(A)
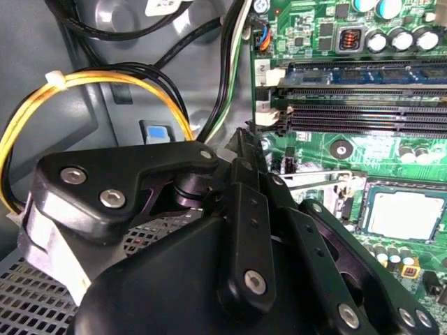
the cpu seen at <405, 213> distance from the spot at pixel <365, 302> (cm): 8.3
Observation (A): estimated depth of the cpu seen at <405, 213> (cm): 15.3
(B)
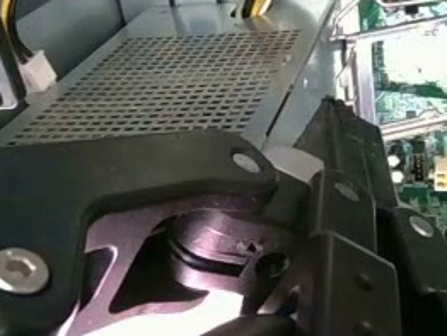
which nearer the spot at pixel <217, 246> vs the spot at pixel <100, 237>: spot at pixel <100, 237>
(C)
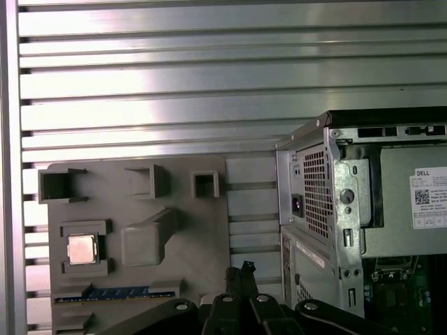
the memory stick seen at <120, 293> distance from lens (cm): 32.0
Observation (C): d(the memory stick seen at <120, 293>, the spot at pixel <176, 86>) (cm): 26.1
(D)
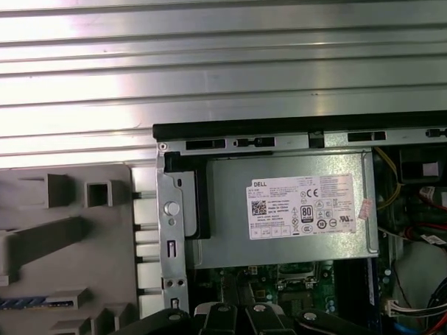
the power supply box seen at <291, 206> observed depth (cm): 20.9
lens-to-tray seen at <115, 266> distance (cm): 35.1
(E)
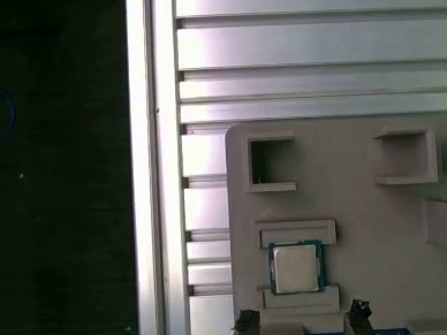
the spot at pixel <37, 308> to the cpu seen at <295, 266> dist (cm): 110.5
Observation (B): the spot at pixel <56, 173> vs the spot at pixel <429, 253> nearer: spot at pixel <56, 173>
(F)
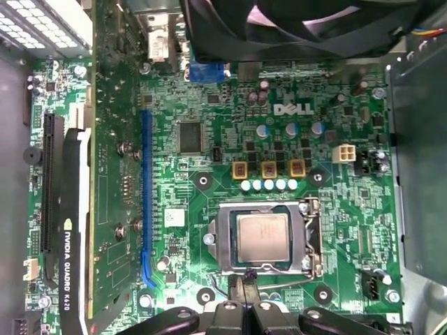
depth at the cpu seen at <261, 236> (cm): 17.4
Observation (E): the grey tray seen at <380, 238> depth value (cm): 32.7
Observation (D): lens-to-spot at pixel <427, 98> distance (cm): 38.1
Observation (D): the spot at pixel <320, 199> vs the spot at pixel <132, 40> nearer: spot at pixel <320, 199>
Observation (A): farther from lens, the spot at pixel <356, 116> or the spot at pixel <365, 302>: spot at pixel <356, 116>
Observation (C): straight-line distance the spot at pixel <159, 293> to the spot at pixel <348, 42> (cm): 38.9
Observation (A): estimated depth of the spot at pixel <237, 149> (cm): 14.5
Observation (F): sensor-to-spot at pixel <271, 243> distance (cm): 17.3
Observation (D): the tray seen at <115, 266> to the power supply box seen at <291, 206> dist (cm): 24.8
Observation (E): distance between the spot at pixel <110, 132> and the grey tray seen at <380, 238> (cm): 100.1
